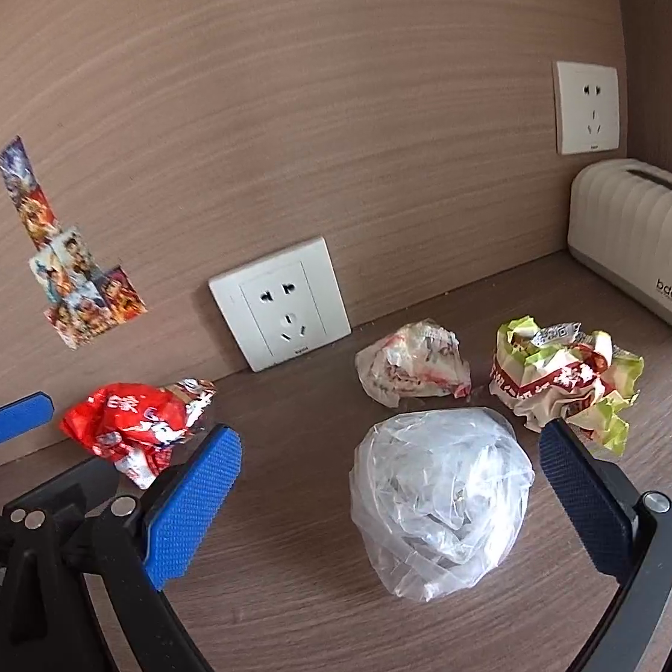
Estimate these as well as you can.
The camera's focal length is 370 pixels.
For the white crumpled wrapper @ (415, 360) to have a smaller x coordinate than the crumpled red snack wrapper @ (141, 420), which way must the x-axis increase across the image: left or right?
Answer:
Left
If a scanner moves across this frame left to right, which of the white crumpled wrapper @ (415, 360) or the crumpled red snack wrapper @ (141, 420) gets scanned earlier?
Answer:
The crumpled red snack wrapper
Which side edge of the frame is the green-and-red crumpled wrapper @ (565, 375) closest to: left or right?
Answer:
Right
